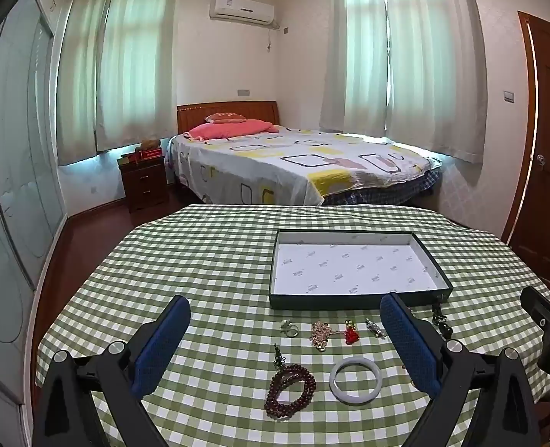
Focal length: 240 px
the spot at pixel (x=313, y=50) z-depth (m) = 2.19
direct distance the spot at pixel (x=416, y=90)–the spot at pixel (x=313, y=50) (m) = 1.40
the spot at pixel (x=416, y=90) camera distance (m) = 1.43
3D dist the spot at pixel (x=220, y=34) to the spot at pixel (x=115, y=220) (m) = 2.45
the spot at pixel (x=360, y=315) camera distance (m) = 0.34
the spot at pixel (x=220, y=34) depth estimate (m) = 2.15
